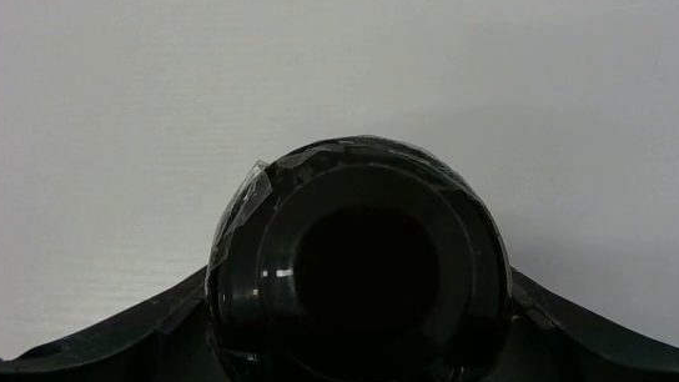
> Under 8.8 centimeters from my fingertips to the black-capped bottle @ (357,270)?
Yep
